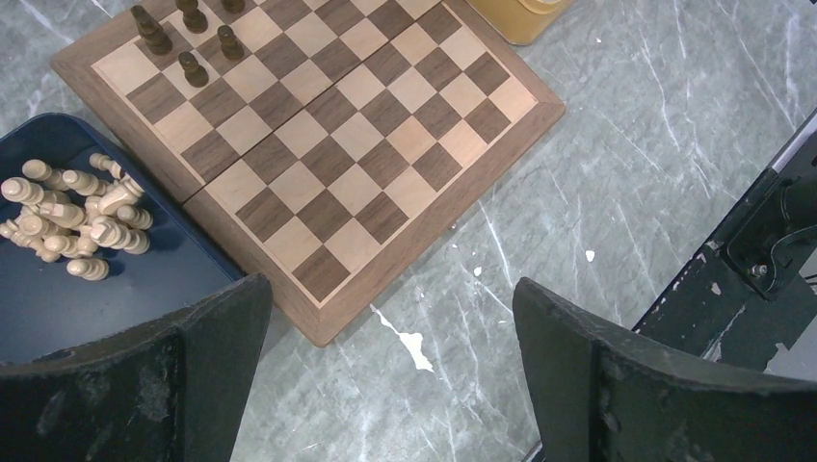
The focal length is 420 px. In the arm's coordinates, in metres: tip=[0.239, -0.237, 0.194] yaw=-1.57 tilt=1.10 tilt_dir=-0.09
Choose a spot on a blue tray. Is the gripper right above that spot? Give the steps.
Blue tray: pixel (64, 312)
Spot straight below the gripper: (361, 301)
Error right in the image ≈ -0.208 m
Error up in the image ≈ -0.011 m
Image right, in the arm's axes = (cos(yaw), sin(yaw)) = (cos(-1.57), sin(-1.57)) = (0.001, -1.000)
Image up, in the arm's axes = (-sin(yaw), cos(yaw)) = (1.000, 0.001)
Move = error right × image right + error up × image up = -0.208 × (0.001, -1.000) + (-0.011) × (1.000, 0.001) = (-0.011, 0.208) m
Goal = tip + move = (0.239, -0.237) + (-0.011, 0.208) = (0.228, -0.029) m
Length of the move = √((-0.011)² + 0.208²) = 0.208 m
Lined up (within 0.02 m)? 0.208 ≥ 0.02, so no
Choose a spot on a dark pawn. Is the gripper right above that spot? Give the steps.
Dark pawn: pixel (197, 76)
Spot straight below the gripper: (361, 301)
Error right in the image ≈ -0.125 m
Error up in the image ≈ 0.158 m
Image right, in the arm's axes = (cos(yaw), sin(yaw)) = (cos(-1.57), sin(-1.57)) = (0.001, -1.000)
Image up, in the arm's axes = (-sin(yaw), cos(yaw)) = (1.000, 0.001)
Move = error right × image right + error up × image up = -0.125 × (0.001, -1.000) + 0.158 × (1.000, 0.001) = (0.158, 0.125) m
Goal = tip + move = (0.239, -0.237) + (0.158, 0.125) = (0.397, -0.112) m
Length of the move = √(0.158² + 0.125²) = 0.201 m
Lined up (within 0.02 m)? 0.201 ≥ 0.02, so no
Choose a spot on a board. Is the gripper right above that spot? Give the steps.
Board: pixel (347, 134)
Spot straight below the gripper: (361, 301)
Error right in the image ≈ -0.015 m
Error up in the image ≈ 0.128 m
Image right, in the arm's axes = (cos(yaw), sin(yaw)) = (cos(-1.57), sin(-1.57)) = (0.001, -1.000)
Image up, in the arm's axes = (-sin(yaw), cos(yaw)) = (1.000, 0.001)
Move = error right × image right + error up × image up = -0.015 × (0.001, -1.000) + 0.128 × (1.000, 0.001) = (0.128, 0.015) m
Goal = tip + move = (0.239, -0.237) + (0.128, 0.015) = (0.367, -0.222) m
Length of the move = √(0.128² + 0.015²) = 0.129 m
Lined up (within 0.02 m)? 0.129 ≥ 0.02, so no
